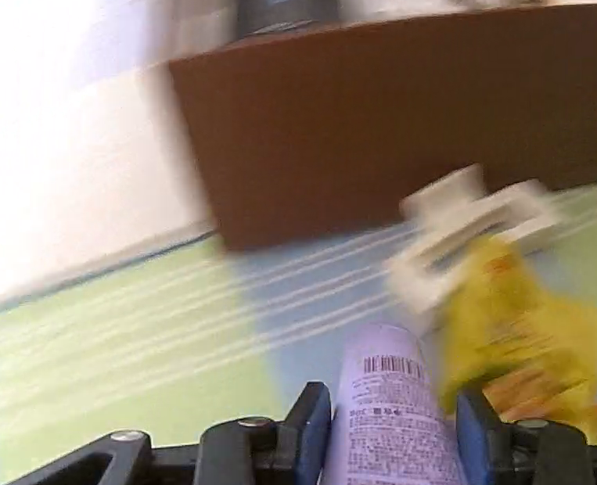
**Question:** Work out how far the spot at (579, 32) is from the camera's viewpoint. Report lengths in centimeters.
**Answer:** Approximately 20.9 cm.

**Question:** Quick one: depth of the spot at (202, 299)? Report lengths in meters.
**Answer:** Approximately 0.289 m.

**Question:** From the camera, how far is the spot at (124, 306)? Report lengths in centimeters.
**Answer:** Approximately 29.2 cm.

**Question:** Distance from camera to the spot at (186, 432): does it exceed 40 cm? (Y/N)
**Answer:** N.

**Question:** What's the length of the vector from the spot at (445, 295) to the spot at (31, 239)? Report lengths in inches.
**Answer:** Approximately 9.5 in.

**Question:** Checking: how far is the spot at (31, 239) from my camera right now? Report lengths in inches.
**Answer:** Approximately 12.9 in.

